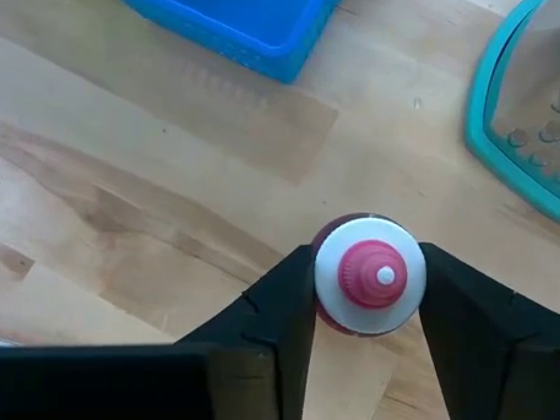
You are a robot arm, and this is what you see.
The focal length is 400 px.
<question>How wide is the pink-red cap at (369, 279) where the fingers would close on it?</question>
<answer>Roughly 0.016 metres.</answer>
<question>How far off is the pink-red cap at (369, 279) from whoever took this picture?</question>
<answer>Approximately 0.090 metres.</answer>
